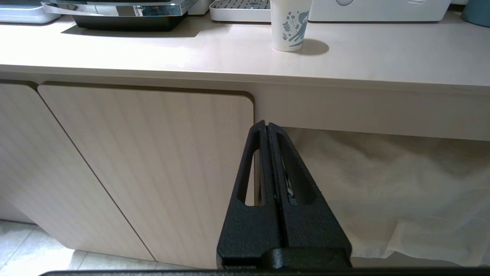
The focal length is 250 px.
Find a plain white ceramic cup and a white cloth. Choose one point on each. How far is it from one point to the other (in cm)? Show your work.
Plain white ceramic cup: at (291, 37), depth: about 42.1 cm
White cloth: at (404, 184), depth: about 64.7 cm
Gap across the image: about 44.3 cm
Depth gap = 64.7 - 42.1 = 22.6 cm
Distance = sqrt(gap across the image^2 + depth gap^2) = sqrt(44.3^2 + 22.6^2) = 49.7 cm
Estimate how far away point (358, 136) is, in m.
0.68
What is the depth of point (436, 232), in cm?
66.6
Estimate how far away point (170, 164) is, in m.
0.55
